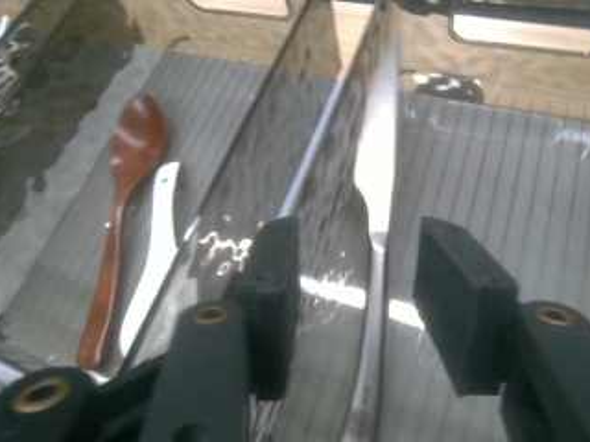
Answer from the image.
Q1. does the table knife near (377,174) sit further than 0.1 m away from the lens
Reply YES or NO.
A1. YES

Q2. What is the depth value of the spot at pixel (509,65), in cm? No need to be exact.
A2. 23

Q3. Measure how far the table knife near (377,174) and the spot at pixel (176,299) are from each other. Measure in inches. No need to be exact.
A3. 5

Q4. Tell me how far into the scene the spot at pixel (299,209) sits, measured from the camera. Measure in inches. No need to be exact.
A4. 7

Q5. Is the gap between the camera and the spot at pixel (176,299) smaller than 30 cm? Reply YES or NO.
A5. YES

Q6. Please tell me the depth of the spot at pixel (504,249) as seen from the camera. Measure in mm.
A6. 210

